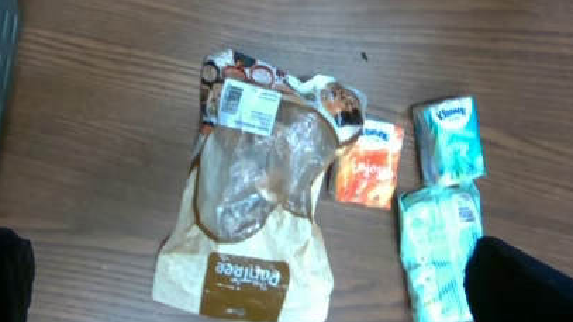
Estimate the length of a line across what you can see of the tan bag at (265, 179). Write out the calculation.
True size ≈ 21.0 cm
Edge pixels: (235, 318), (288, 77)
Size in the image = sqrt((288 - 235)^2 + (318 - 77)^2) = 247 px
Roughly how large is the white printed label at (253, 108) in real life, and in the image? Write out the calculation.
True size ≈ 4.7 cm
Edge pixels: (219, 100), (274, 114)
Size in the image = sqrt((274 - 219)^2 + (114 - 100)^2) = 57 px
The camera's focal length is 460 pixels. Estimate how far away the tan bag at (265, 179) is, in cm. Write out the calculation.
Depth = focal length * true size / size in the image = 460 * 21.0 / 247 = 39.1 cm
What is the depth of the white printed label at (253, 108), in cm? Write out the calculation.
Depth = focal length * true size / size in the image = 460 * 4.7 / 57 = 37.9 cm
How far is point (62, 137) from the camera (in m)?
0.397
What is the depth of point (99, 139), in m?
0.400
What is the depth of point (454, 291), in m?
0.399
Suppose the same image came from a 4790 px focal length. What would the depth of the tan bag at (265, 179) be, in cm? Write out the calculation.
Depth = focal length * true size / size in the image = 4790 * 21.0 / 247 = 407.2 cm
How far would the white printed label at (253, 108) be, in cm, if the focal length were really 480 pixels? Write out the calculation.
Depth = focal length * true size / size in the image = 480 * 4.7 / 57 = 39.6 cm
